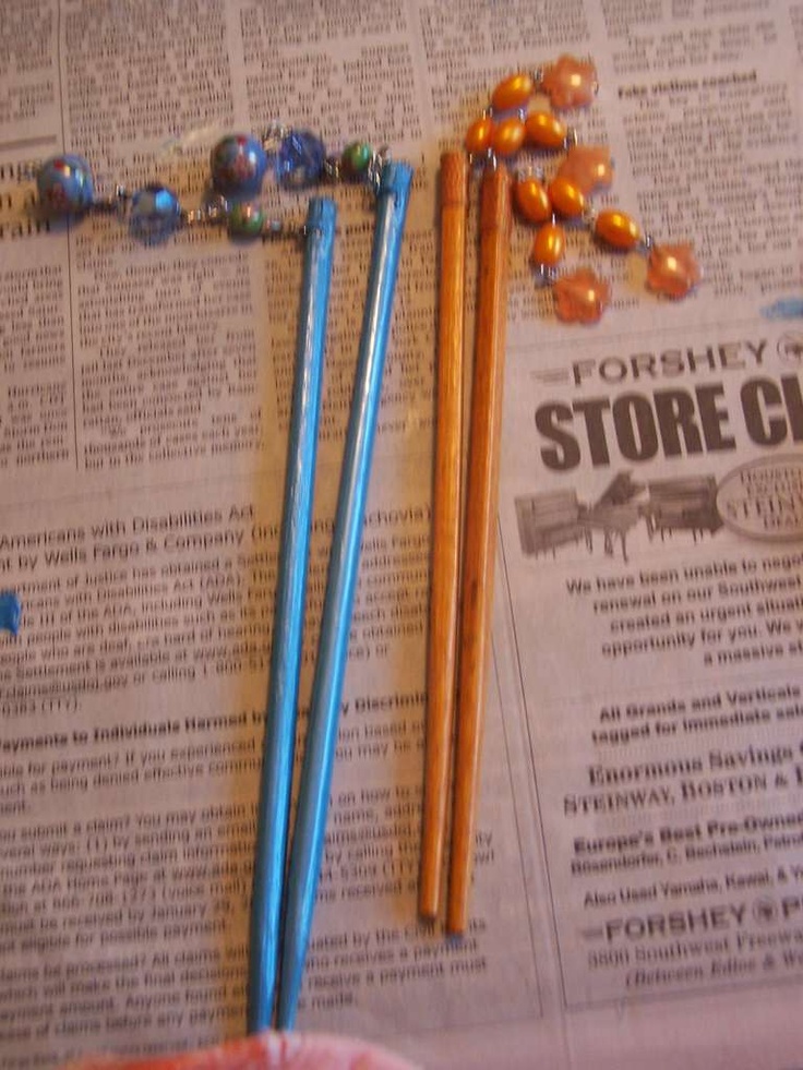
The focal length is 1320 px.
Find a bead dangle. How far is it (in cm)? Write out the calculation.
Location: (222, 192)
Opposite edges: (38, 205), (382, 166)
Apparent span = sqrt((382 - 38)**2 + (205 - 166)**2) = 346 px
True span ~ 8.4 cm
Depth = focal length * true span / apparent span = 1320 * 8.4 / 346 = 32.0 cm
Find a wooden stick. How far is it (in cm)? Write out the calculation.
Location: (479, 528)
Opposite edges: (457, 932), (501, 163)
Apparent span = sqrt((501 - 457)**2 + (932 - 163)**2) = 770 px
True span ~ 17.2 cm
Depth = focal length * true span / apparent span = 1320 * 17.2 / 770 = 29.5 cm
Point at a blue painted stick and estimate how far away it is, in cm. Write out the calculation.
Location: (343, 587)
Opposite edges: (284, 1025), (395, 168)
Apparent span = sqrt((395 - 284)**2 + (1025 - 168)**2) = 864 px
True span ~ 19.0 cm
Depth = focal length * true span / apparent span = 1320 * 19.0 / 864 = 29.0 cm
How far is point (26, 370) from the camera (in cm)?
31.6
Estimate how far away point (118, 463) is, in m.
0.309
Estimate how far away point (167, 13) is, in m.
0.339
